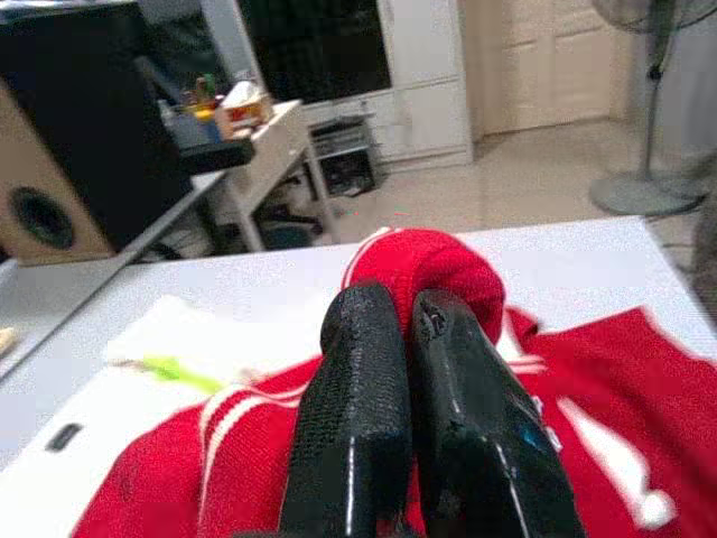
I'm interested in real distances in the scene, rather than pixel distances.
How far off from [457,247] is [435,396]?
50 mm

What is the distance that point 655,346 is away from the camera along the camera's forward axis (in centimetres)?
32.7

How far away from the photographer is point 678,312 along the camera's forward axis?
0.369 m

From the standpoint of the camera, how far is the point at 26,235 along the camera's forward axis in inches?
29.29

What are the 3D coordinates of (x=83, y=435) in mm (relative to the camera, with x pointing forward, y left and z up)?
(401, 247, -147)

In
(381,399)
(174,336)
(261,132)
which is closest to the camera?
(381,399)

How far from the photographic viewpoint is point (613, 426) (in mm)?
278

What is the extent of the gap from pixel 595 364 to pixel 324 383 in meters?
0.306

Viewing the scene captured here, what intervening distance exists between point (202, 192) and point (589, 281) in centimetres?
73.4

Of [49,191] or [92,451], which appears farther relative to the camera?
[49,191]

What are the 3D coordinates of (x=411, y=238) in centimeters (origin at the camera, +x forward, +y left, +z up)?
(10.6, -1.2, 0.8)

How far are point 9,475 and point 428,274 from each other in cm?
45.4

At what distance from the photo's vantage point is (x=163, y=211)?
82.9cm

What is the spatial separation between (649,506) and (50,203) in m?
0.808

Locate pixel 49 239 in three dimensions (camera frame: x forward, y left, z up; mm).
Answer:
(736, 510, 52)

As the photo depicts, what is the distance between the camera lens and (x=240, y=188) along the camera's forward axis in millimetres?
1021

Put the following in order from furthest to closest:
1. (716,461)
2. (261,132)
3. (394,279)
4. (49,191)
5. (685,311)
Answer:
(261,132), (49,191), (685,311), (716,461), (394,279)

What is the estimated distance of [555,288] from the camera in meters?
0.424

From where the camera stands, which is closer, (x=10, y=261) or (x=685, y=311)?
(x=685, y=311)

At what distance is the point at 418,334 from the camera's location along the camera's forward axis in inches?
3.05

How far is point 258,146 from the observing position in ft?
3.606

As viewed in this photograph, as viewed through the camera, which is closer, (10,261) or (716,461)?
(716,461)

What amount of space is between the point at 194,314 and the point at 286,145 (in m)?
0.813
